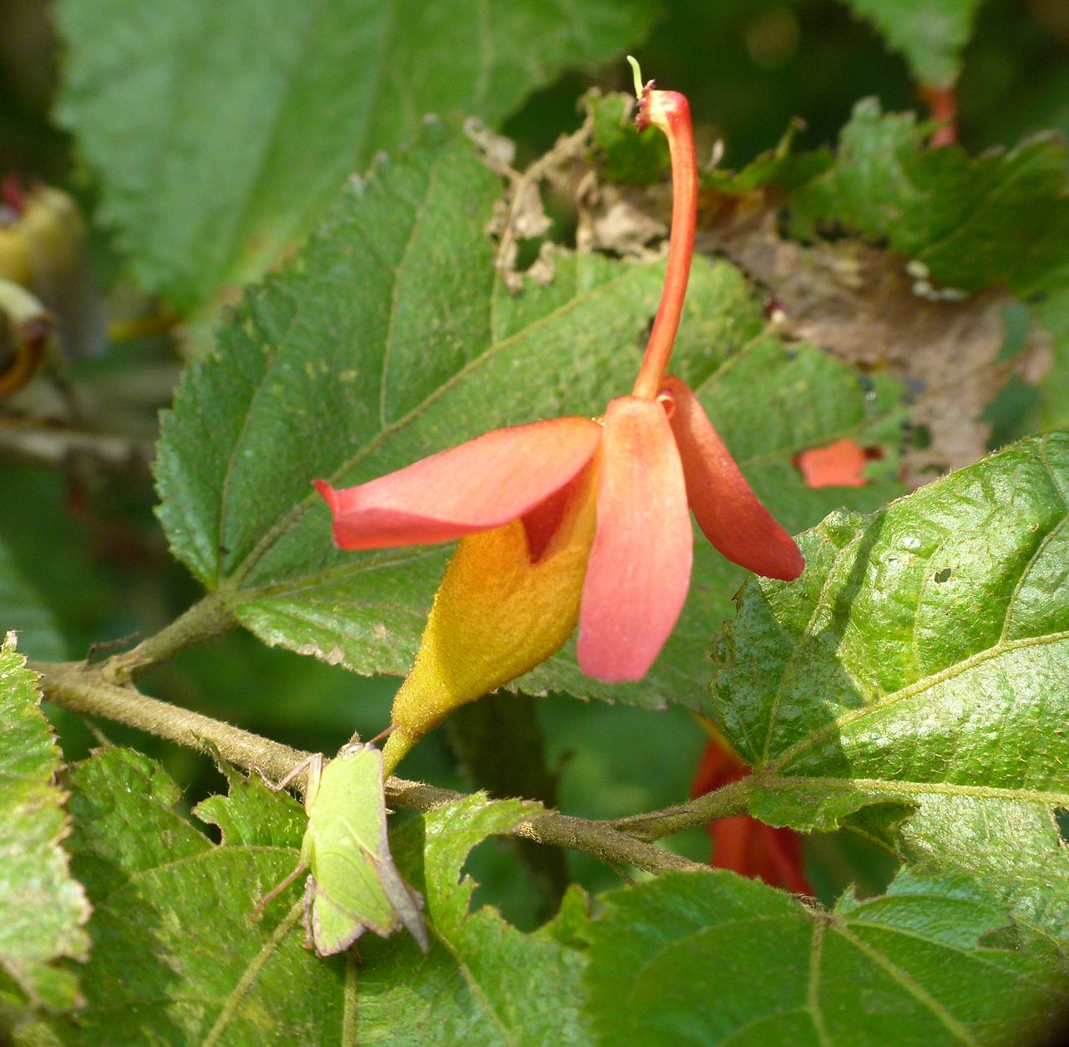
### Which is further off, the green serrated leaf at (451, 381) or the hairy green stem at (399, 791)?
the green serrated leaf

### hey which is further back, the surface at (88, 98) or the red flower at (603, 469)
the surface at (88, 98)

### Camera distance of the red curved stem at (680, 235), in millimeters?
164 mm

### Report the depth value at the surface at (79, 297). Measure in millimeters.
301 mm

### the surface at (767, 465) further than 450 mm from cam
no

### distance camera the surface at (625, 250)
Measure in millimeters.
228 mm

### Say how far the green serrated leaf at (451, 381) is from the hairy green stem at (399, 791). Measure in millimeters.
58 mm

